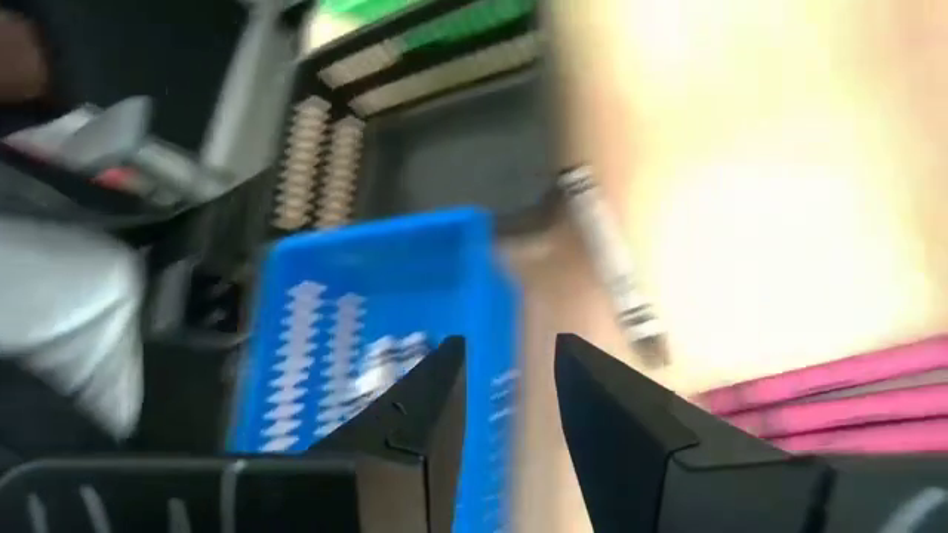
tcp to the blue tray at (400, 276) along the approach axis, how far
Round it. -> 11 cm
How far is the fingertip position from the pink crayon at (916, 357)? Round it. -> 12 cm
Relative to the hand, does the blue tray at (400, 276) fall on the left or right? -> left
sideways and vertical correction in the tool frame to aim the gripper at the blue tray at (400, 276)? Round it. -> 4 cm left, 3 cm down
